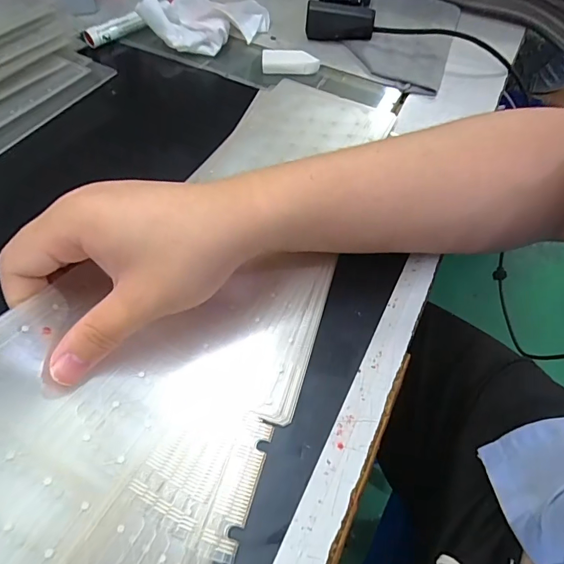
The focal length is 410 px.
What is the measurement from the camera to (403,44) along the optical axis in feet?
1.363

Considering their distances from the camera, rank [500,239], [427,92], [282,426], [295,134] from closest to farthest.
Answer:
[282,426]
[500,239]
[295,134]
[427,92]

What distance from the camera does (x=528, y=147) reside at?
0.767ft

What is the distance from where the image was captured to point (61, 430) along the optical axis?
0.196m

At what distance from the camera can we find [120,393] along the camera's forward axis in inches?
8.48

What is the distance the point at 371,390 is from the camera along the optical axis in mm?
228

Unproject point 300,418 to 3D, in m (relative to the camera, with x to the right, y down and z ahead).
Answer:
(0.010, 0.072, 0.220)

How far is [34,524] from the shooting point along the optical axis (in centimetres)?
17.3

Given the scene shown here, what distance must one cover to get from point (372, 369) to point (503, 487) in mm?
249

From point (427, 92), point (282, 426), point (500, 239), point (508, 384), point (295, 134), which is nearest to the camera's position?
point (282, 426)

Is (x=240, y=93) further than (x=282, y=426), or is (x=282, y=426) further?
(x=240, y=93)

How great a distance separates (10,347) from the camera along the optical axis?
0.196m

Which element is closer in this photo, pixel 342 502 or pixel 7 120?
pixel 342 502

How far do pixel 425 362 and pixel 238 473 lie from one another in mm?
303

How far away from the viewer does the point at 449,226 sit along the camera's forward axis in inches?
9.38

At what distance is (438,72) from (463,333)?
30.9cm

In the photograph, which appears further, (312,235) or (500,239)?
(500,239)

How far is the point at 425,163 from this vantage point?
0.224 meters

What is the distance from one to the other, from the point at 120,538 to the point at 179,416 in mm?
54

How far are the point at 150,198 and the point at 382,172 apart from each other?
0.121m

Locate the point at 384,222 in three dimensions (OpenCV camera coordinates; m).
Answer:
(0.059, -0.034, 0.230)

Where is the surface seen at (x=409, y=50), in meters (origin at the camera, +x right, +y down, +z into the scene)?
(0.134, -0.243, 0.413)

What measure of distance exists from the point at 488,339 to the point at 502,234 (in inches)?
12.06
